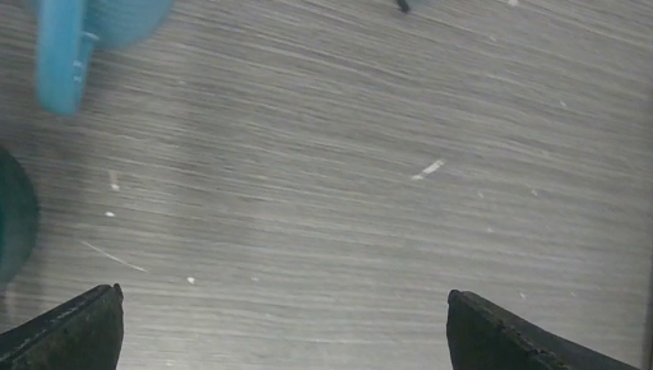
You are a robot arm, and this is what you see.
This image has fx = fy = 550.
Say whether the spot at pixel column 156, row 9 is located less than 40 cm from the camera that shot this. yes
What's the range from the camera to the spot at pixel column 582, row 281? (in cm) Roughly is fine. 39 cm
How much is the distance from the spot at pixel column 156, row 9 to the spot at pixel column 347, row 301? (in cm) Roughly is fine. 19 cm
Depth estimate for the spot at pixel column 327, row 172, please. (in cm) Roughly is fine. 32 cm
